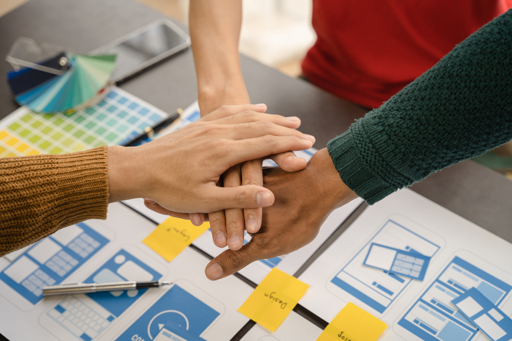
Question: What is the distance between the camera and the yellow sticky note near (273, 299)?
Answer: That's 60.1 cm.

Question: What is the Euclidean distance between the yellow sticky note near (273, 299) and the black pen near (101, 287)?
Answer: They're about 18.9 cm apart.

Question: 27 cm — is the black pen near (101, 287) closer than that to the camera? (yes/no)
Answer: no

